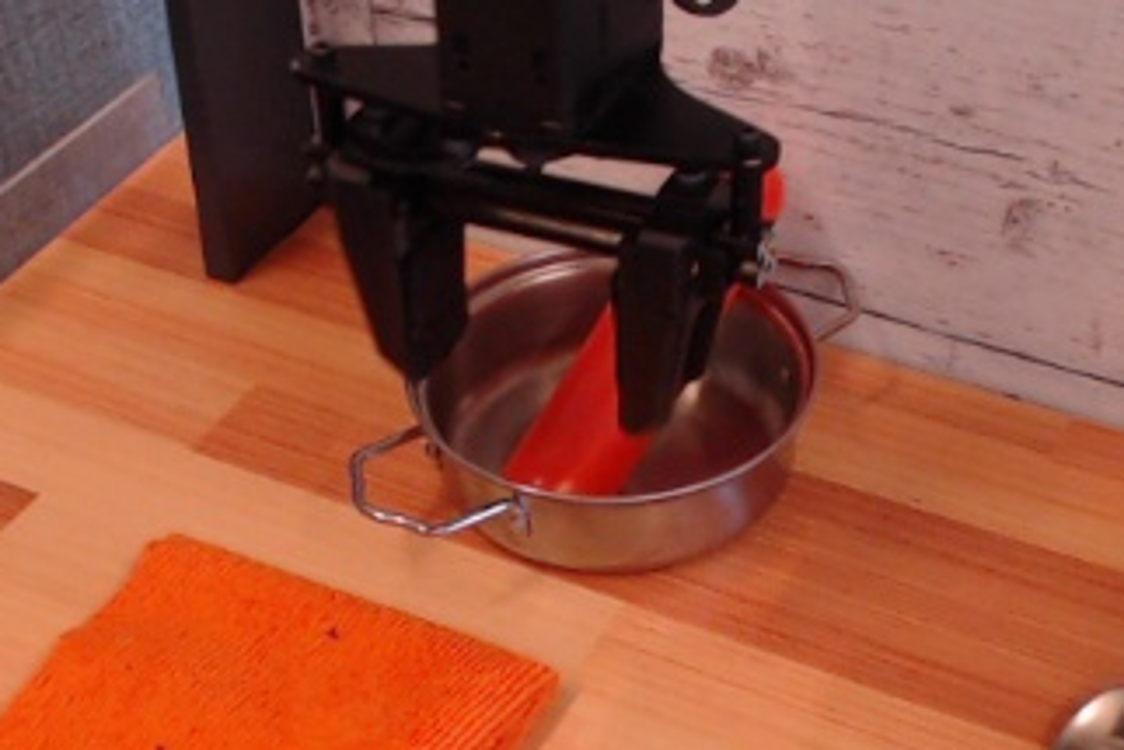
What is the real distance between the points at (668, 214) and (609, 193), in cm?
1.9
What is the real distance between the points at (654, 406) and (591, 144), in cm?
5.7
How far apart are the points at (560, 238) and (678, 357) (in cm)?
3.4
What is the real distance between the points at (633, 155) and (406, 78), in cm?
5.4
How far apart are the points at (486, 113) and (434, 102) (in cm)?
1.4
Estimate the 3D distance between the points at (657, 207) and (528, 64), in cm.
3.7
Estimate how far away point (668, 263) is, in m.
0.41
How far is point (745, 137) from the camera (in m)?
0.40
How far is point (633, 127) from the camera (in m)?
0.41
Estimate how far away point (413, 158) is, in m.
0.43
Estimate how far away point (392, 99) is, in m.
0.42
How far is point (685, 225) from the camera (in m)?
0.41
